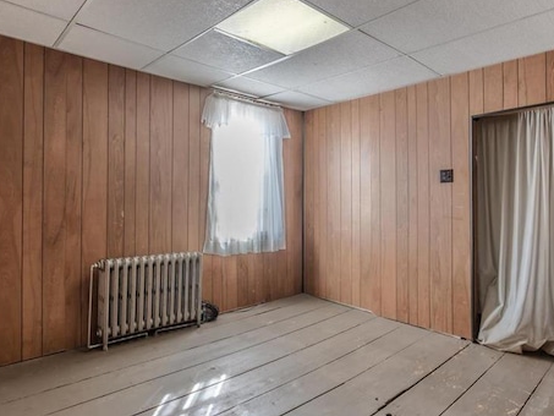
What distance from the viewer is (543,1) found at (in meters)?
2.07

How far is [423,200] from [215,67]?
2.24 meters

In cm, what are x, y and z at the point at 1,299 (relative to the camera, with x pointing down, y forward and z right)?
(65, 258, -196)

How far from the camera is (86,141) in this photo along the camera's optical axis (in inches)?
117

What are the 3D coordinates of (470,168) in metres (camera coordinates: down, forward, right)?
(-0.34, 3.14, 1.67)

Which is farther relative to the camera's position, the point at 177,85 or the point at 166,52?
the point at 177,85

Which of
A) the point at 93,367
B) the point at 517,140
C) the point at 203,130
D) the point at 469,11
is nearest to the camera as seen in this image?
the point at 469,11

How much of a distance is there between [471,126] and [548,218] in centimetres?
96

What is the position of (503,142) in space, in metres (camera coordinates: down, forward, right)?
(-0.58, 3.23, 2.01)

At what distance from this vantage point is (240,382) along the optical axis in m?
2.39

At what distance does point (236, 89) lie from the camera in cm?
378

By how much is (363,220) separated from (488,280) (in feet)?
4.24

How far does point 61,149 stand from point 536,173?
12.4ft

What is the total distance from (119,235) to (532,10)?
10.9 ft

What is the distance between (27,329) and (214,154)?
217 centimetres

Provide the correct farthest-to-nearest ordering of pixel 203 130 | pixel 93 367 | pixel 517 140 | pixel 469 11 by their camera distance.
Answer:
pixel 203 130
pixel 517 140
pixel 93 367
pixel 469 11

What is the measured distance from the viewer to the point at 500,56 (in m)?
2.83

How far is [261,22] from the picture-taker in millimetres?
2380

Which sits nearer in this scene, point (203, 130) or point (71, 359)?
point (71, 359)

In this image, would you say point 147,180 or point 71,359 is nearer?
point 71,359

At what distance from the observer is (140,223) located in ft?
10.8

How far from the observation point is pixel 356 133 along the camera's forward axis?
4020 mm

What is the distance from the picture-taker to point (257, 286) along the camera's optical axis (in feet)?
13.7
